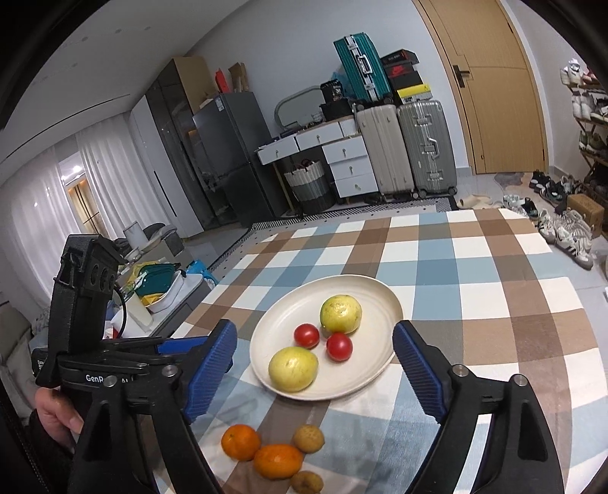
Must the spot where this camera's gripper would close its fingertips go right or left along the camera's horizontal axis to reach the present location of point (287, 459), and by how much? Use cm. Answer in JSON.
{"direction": "left", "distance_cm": 2.4}

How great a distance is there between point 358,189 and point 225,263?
50.01 inches

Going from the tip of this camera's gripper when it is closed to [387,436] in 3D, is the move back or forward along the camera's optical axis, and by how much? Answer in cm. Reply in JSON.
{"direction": "forward", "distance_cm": 3.1}

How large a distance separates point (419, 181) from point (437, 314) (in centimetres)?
161.0

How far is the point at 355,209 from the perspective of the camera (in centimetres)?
185.4

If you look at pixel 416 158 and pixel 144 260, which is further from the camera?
pixel 416 158

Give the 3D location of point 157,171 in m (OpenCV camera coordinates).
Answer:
(-2.307, -1.335, 2.644)

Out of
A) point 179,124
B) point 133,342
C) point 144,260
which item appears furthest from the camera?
point 179,124

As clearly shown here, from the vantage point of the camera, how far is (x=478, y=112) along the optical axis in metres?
1.337

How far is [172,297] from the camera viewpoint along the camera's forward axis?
2.482 ft

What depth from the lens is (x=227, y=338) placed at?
0.102m

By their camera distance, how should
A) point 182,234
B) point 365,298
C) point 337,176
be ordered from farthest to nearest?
point 182,234 → point 337,176 → point 365,298

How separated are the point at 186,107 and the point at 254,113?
2.874ft

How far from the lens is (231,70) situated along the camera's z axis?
71.51 inches

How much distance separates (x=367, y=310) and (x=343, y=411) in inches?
5.46

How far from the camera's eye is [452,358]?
199 mm

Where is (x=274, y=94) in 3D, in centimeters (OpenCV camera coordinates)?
(-41.9, -174.8, 192.1)

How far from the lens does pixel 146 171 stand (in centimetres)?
270.3

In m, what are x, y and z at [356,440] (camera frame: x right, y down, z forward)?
(0.038, 0.162, 0.167)

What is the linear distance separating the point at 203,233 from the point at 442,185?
10.169ft

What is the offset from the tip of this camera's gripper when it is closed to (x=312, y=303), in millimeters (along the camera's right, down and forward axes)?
(-4, 24, 216)

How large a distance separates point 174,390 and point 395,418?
0.632 feet

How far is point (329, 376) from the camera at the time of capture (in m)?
0.237

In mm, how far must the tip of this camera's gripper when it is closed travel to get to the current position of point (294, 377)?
117

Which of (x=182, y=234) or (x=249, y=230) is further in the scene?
(x=182, y=234)

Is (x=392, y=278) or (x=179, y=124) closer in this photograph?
(x=392, y=278)

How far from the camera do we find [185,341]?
20.4 centimetres
